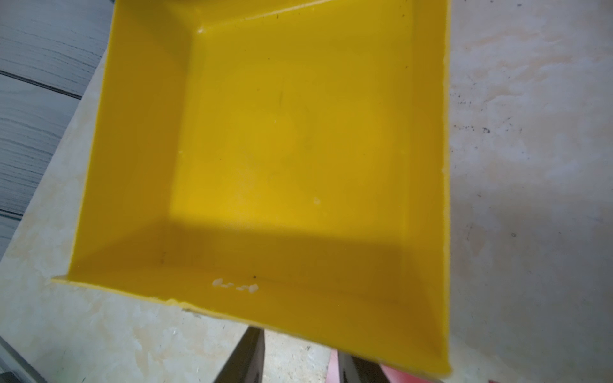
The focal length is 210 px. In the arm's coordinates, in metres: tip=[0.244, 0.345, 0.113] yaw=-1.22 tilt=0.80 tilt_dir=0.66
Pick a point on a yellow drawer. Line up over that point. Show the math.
Yellow drawer: pixel (282, 132)
Where the gripper would land: (337, 296)
Offset right in the image: about -0.023 m
Offset up in the image: about 0.107 m
Image right, in the arm's axes = (cos(yaw), sin(yaw)) = (cos(-1.22), sin(-1.22)) = (0.344, -0.939)
Image up, in the arm's axes = (-sin(yaw), cos(yaw)) = (0.939, 0.344)
Move = offset right * image right + offset up * image up = -0.023 * (0.344, -0.939) + 0.107 * (0.939, 0.344) = (0.093, 0.058) m
New position = tip + move = (0.244, 0.345) + (0.093, 0.058) = (0.337, 0.403) m
Length of the move = sqrt(0.093^2 + 0.058^2) = 0.110 m
Lined up already (within 0.02 m)? 0.110 >= 0.02, so no
